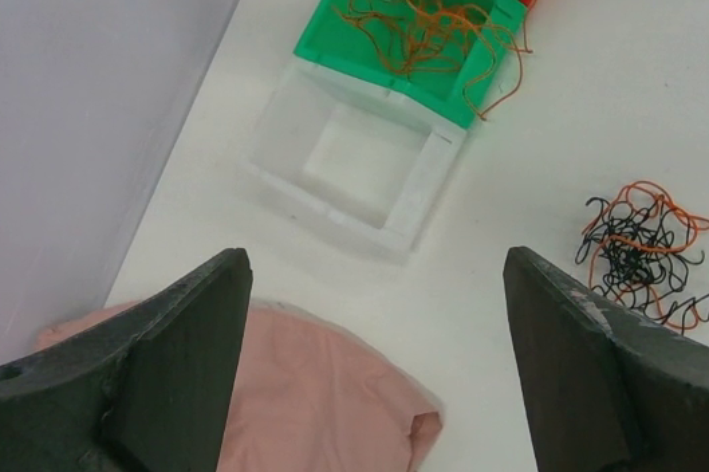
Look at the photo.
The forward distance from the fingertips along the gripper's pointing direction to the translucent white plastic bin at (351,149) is 32 centimetres.
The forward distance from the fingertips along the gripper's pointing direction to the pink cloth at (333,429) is 7 centimetres.
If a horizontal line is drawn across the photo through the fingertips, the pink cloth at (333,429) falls below it.
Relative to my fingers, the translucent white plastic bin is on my left.
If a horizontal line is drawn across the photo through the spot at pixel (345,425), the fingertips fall above it.
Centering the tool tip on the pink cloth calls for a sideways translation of 4 centimetres left.
